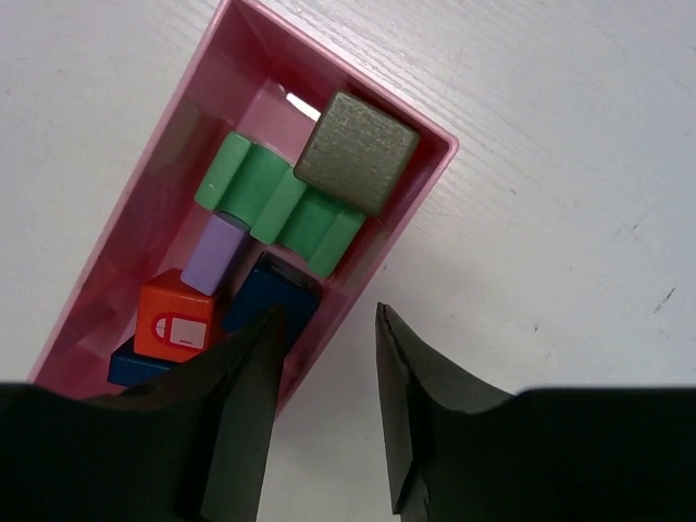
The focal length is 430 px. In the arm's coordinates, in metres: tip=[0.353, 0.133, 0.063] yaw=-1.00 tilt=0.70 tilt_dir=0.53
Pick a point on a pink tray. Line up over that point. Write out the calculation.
Pink tray: at (252, 64)
Spot straight below the gripper: (330, 314)
Error right in the picture: about -0.028 m
Error up in the picture: about 0.087 m
Picture right, in the arm's axes = (cos(yaw), sin(yaw)) = (cos(-1.00), sin(-1.00)) = (0.540, -0.841)
Picture up, in the arm's axes = (-sin(yaw), cos(yaw)) = (0.841, 0.540)
Move = error right * picture right + error up * picture up = -0.028 * (0.540, -0.841) + 0.087 * (0.841, 0.540) = (0.058, 0.071) m
Goal = tip + move = (0.353, 0.133) + (0.058, 0.071) = (0.411, 0.204) m
Length of the move = sqrt(0.058^2 + 0.071^2) = 0.092 m
Lined up before the move (within 0.02 m)? 0.092 >= 0.02, so no
